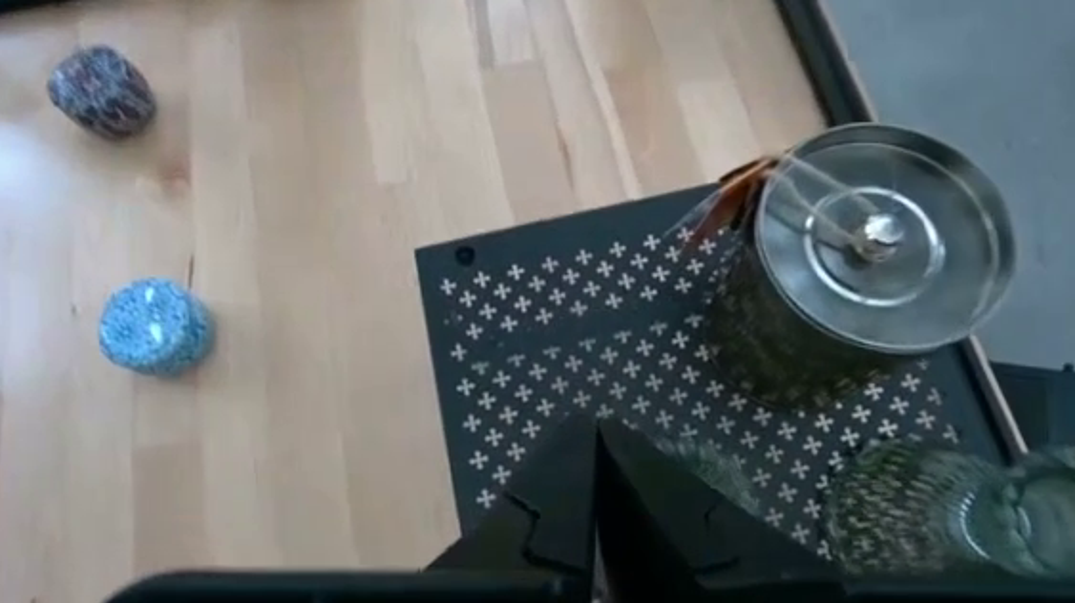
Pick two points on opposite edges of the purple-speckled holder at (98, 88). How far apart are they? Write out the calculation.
True size ≈ 5.8 cm
Opposite edges: (79, 123), (129, 63)
Apparent size = √((129 − 79)² + (123 − 63)²) = 78 px
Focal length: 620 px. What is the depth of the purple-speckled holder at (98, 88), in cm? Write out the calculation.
Depth = focal length × true size / apparent size = 620 × 5.8 / 78 = 46.1 cm
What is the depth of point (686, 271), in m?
0.28
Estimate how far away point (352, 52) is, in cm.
50.1
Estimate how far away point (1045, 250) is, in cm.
127.1
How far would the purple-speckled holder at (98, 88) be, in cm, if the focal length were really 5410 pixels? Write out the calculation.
Depth = focal length × true size / apparent size = 5410 × 5.8 / 78 = 402.3 cm
